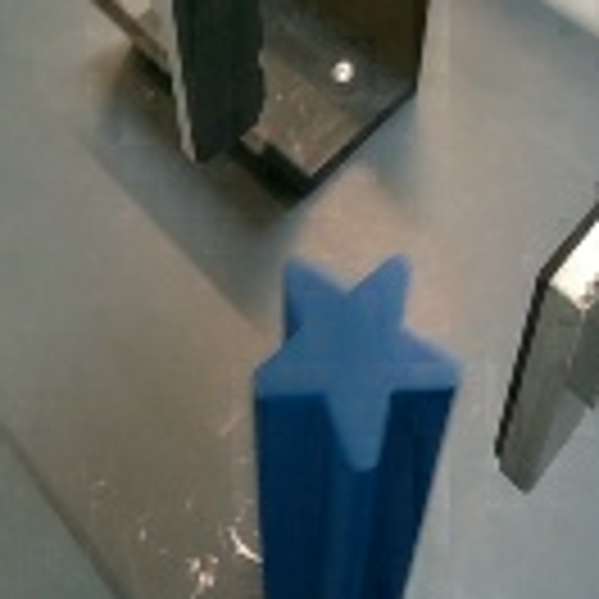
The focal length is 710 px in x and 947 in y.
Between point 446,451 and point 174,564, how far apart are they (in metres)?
0.100

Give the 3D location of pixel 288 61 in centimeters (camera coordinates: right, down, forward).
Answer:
(-0.5, -8.5, 34.9)

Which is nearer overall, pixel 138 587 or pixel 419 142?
pixel 138 587

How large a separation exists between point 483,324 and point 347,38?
0.448ft

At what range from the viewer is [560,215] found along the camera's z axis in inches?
12.23

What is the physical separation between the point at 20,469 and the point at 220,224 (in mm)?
114

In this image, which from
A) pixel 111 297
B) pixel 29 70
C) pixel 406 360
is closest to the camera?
pixel 406 360

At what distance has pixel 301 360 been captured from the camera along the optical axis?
0.147 m

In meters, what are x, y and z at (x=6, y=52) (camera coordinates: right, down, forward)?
(-0.142, -0.089, 0.360)

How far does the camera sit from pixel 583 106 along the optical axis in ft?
1.144

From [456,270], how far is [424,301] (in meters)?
0.020

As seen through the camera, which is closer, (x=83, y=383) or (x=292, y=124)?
(x=83, y=383)

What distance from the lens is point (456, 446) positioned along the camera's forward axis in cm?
25.3

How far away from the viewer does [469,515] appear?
0.239m

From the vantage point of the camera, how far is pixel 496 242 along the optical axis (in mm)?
302

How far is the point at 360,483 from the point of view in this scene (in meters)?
0.137

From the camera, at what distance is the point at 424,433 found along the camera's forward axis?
154 millimetres

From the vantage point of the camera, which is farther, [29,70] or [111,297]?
[29,70]

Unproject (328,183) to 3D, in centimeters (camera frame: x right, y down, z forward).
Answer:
(1.3, -3.8, 31.9)

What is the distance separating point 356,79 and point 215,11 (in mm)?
201

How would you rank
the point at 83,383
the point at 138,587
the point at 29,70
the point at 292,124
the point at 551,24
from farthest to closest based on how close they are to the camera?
the point at 551,24 → the point at 29,70 → the point at 292,124 → the point at 83,383 → the point at 138,587

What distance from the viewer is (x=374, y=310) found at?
0.502 ft

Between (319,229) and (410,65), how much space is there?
8.2 centimetres
